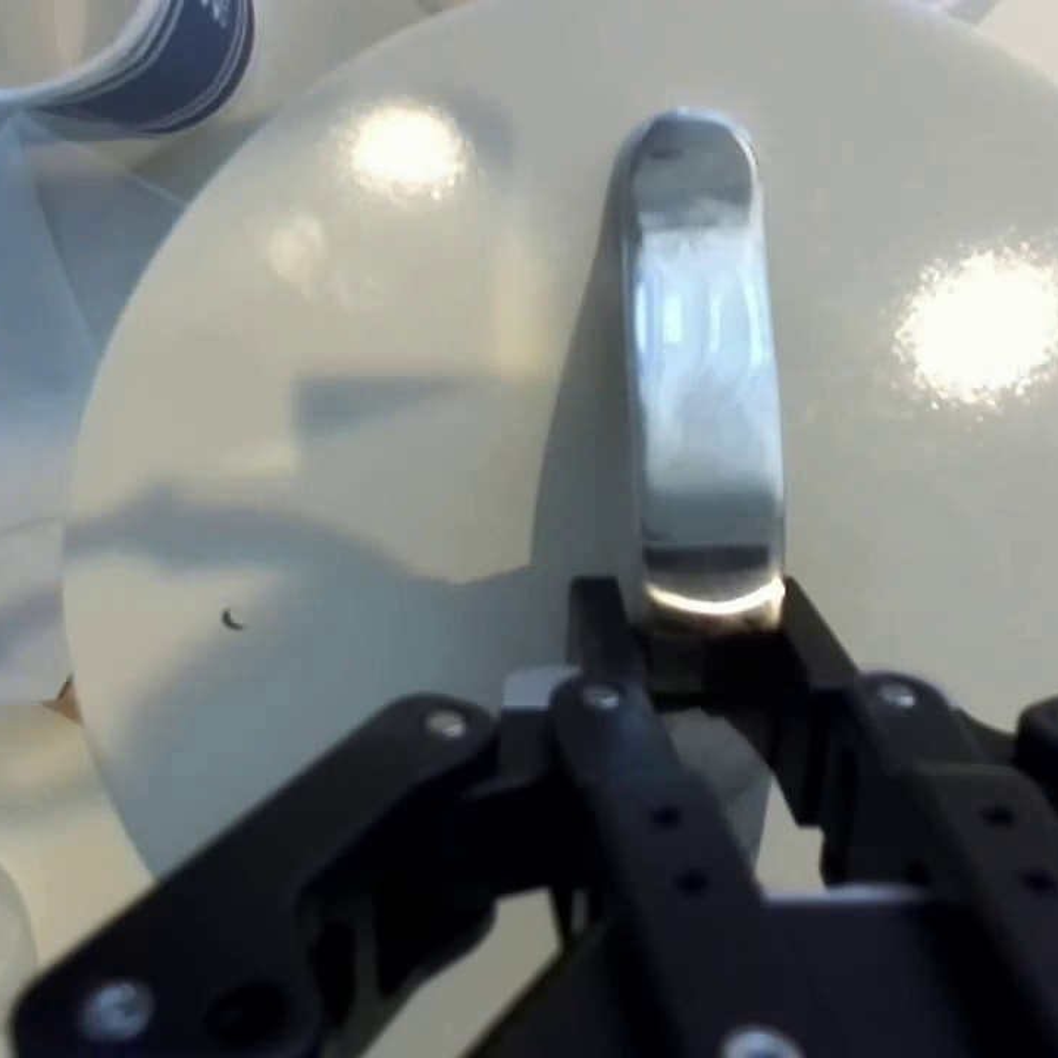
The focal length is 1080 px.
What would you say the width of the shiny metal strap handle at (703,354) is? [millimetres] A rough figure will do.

Approx. 21 mm

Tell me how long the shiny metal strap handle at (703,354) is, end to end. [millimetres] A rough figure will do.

Approx. 79 mm

